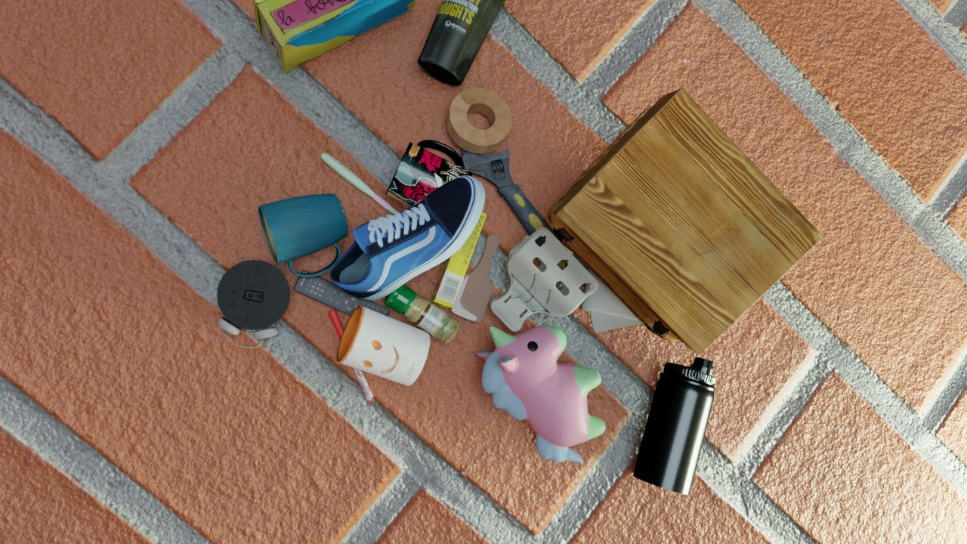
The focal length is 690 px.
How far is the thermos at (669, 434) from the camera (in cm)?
104.8
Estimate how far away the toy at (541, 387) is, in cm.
99.8
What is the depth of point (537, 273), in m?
0.980
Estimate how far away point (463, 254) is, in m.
0.996
